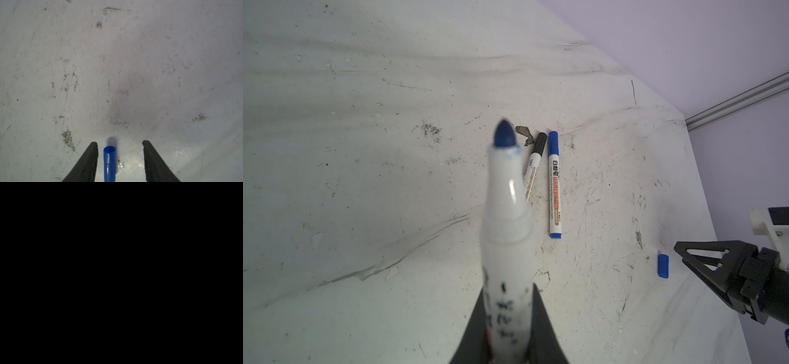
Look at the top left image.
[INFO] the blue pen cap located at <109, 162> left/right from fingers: 9 mm to the left
